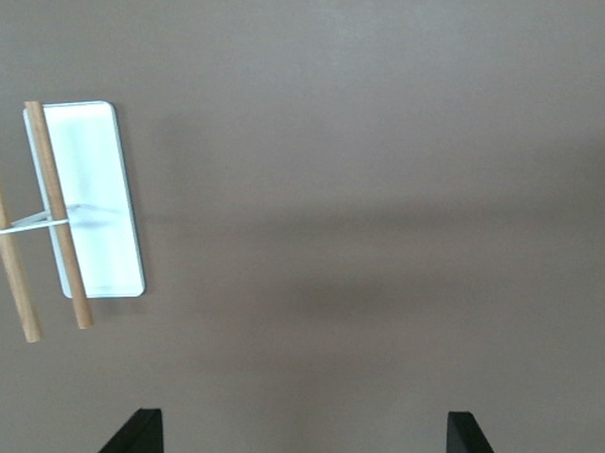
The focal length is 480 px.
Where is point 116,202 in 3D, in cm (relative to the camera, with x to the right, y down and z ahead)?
(-22.7, -2.8, 60.6)

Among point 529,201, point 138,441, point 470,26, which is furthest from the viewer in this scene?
point 529,201

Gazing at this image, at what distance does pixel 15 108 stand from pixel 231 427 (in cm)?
48.9

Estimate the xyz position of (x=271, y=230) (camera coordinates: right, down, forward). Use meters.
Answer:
(-0.037, 0.005, 0.592)

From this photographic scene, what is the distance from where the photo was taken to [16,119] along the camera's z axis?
1.969 ft

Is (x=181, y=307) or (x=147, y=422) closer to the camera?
(x=147, y=422)

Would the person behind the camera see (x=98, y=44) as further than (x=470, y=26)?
Yes

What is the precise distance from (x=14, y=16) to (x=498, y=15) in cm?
53.8

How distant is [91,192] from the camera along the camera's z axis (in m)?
0.61

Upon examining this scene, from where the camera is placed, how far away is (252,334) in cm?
62.9

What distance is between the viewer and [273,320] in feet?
2.04

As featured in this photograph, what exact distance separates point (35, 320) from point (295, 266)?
286 mm

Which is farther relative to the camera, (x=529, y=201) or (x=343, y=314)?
(x=343, y=314)

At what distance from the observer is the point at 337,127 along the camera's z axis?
0.55 m

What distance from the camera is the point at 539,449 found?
2.027 ft

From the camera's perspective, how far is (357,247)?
58.3 cm

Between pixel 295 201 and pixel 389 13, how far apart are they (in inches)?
9.21

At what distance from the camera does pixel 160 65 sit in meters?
0.56

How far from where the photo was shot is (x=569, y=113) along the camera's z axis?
0.51 meters

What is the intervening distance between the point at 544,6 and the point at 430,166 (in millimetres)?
204

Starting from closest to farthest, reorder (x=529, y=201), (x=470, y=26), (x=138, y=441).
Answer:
1. (x=138, y=441)
2. (x=470, y=26)
3. (x=529, y=201)

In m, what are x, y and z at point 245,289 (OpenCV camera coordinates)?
(-0.072, 0.081, 0.616)

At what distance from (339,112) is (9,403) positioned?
617 millimetres
